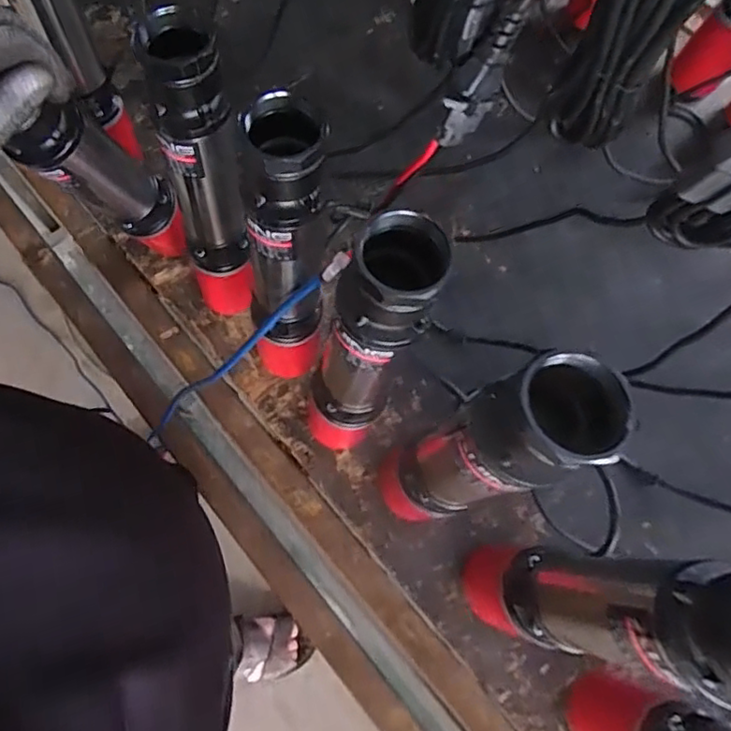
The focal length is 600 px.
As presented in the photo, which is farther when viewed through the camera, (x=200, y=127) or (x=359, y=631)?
(x=359, y=631)

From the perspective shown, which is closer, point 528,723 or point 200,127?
point 200,127

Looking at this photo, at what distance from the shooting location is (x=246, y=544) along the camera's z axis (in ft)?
2.239

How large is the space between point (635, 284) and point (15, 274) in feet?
4.785

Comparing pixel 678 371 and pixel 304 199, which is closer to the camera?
pixel 304 199

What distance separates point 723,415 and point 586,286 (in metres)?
0.203

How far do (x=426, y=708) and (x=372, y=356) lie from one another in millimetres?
436

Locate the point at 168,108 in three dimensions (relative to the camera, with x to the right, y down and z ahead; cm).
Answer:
(-14.3, -18.7, 39.4)

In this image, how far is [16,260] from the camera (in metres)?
1.480

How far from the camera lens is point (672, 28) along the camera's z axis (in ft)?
1.162

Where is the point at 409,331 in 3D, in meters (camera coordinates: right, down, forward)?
(0.024, -0.025, 0.375)

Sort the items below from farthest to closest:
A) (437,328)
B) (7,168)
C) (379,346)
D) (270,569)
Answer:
(7,168), (437,328), (270,569), (379,346)

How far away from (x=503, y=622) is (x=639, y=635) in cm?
34.9

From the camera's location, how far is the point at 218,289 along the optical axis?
740 mm

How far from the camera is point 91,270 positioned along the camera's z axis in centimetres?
145.3

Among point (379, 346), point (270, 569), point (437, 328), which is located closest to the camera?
point (379, 346)

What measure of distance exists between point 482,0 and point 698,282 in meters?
0.661

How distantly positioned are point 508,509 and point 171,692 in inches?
18.67

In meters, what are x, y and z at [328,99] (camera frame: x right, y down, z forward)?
(-0.060, -0.429, 0.901)

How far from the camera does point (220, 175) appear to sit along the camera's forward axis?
0.486 metres

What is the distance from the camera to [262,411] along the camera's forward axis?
732 millimetres

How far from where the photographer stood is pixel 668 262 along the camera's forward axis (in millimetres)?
842

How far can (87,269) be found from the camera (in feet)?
4.719
